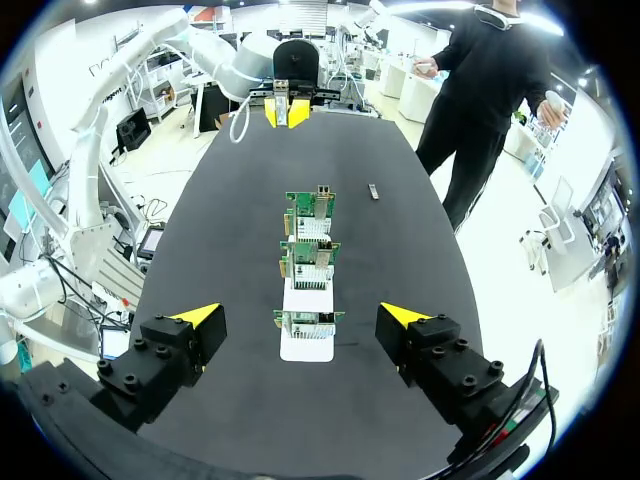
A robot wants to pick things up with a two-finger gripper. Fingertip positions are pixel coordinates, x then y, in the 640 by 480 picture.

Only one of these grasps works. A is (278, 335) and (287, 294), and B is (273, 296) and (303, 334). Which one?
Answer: A

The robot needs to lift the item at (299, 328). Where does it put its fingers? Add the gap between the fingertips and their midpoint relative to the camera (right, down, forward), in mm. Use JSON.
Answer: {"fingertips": [[283, 331], [298, 298]], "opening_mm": 39, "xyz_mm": [-17, 84, 206]}

